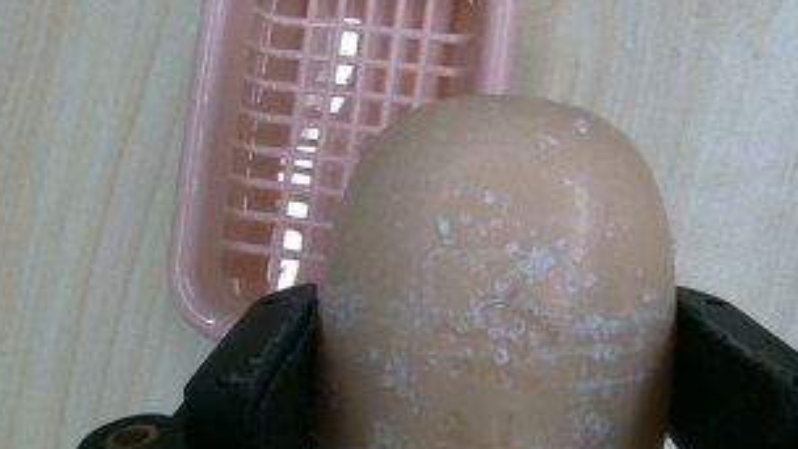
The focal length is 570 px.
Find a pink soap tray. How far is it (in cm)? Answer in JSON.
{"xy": [332, 48], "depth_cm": 17.1}
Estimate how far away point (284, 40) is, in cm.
17.1
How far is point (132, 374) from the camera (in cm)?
19.0
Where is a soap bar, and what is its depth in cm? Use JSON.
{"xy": [500, 282], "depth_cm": 7.3}
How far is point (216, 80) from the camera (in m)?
0.157
